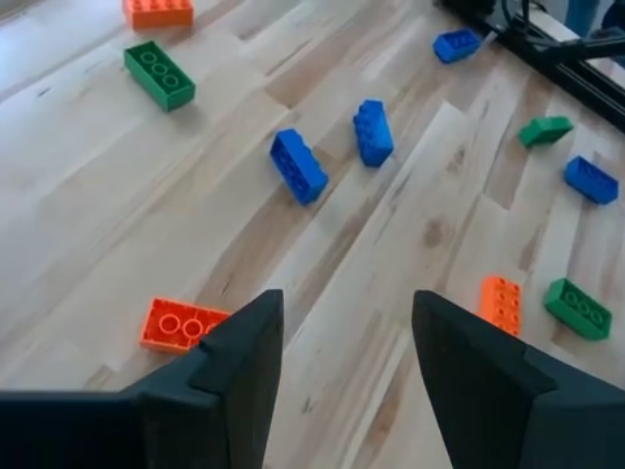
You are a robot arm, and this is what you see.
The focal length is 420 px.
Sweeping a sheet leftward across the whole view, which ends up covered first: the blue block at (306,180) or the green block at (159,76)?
the blue block
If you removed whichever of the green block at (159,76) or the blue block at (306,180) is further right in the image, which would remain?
the green block
